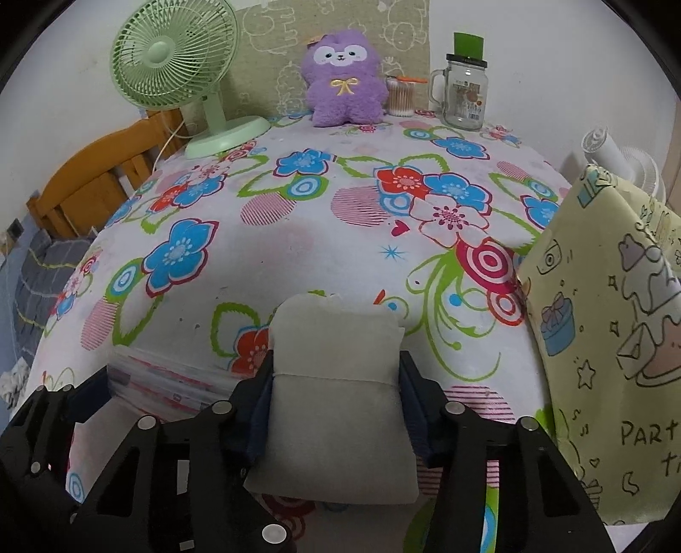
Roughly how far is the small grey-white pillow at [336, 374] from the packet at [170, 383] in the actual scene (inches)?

Somewhere around 3.6 inches.

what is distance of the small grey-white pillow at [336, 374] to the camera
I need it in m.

Estimated at 0.103 metres.

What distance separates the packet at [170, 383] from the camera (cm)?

Depth: 11.4 centimetres.

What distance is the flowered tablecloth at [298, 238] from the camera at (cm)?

Looks like 19.5 centimetres.

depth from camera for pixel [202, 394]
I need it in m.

About 0.113 metres.

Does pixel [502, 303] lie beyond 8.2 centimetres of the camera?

yes

